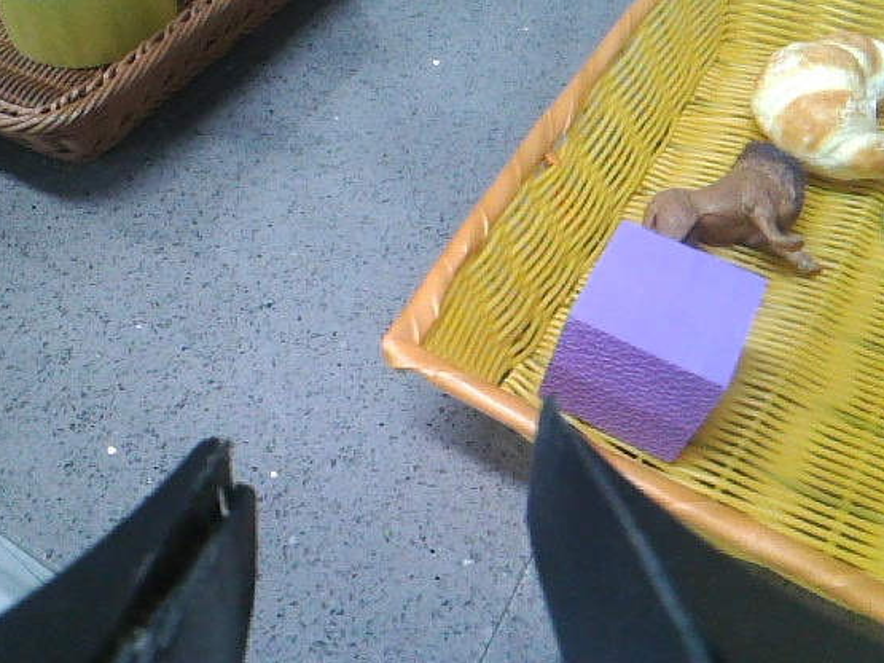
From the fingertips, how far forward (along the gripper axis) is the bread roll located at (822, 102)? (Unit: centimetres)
About 31.2 cm.
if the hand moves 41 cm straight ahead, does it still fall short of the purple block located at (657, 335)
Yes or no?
no
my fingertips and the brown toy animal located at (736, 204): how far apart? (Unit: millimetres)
326 mm.
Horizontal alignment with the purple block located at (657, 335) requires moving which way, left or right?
Right!
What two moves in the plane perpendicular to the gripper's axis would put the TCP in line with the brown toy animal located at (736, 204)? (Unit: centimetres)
You'd move 17.3 cm to the right and 3.2 cm down.
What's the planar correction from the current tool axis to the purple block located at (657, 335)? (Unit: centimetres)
In gripper coordinates, pointing the fingers straight at the purple block located at (657, 335) calls for a shift of 10.1 cm to the right and 5.1 cm down.
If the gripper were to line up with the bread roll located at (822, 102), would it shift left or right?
The bread roll located at (822, 102)? right.
